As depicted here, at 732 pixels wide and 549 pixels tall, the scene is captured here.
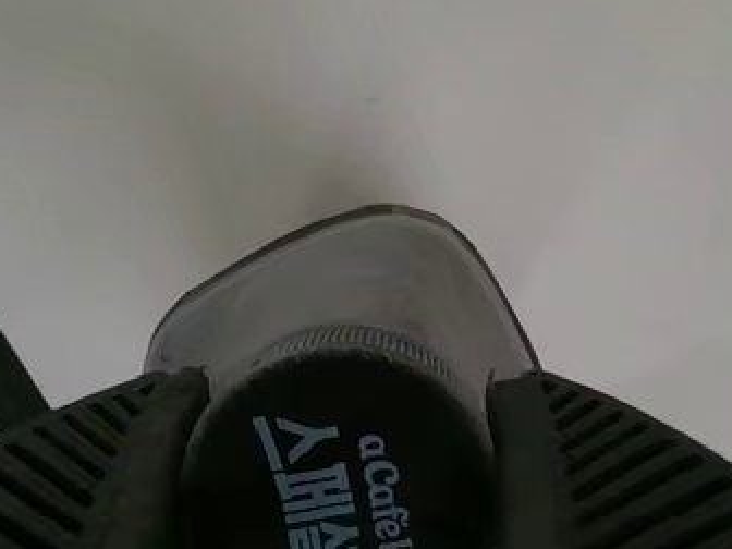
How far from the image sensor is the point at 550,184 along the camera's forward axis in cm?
26.1

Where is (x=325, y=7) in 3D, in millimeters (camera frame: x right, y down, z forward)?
(-12, -78, 259)

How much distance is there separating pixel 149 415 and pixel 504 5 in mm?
192

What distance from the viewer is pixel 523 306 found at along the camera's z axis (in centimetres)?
26.4

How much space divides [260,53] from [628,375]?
0.490ft

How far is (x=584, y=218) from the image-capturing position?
0.262 m

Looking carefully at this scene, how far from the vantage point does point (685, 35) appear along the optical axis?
258mm

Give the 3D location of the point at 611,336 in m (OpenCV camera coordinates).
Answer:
(0.077, 0.020, 0.264)

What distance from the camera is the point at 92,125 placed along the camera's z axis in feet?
0.862

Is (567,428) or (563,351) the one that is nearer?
(567,428)

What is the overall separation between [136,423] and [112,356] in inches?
6.64

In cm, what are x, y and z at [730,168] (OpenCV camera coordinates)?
(11.2, -3.2, 26.0)

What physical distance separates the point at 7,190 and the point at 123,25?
6.0 cm

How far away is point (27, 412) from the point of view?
0.269 meters

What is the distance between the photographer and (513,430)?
0.100 metres

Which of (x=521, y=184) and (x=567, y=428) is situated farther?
(x=521, y=184)

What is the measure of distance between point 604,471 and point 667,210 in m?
0.188

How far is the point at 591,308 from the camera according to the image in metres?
0.263

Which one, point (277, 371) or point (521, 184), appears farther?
point (521, 184)

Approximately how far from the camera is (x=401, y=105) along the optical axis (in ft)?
0.856

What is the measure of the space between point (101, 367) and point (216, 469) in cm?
18.5
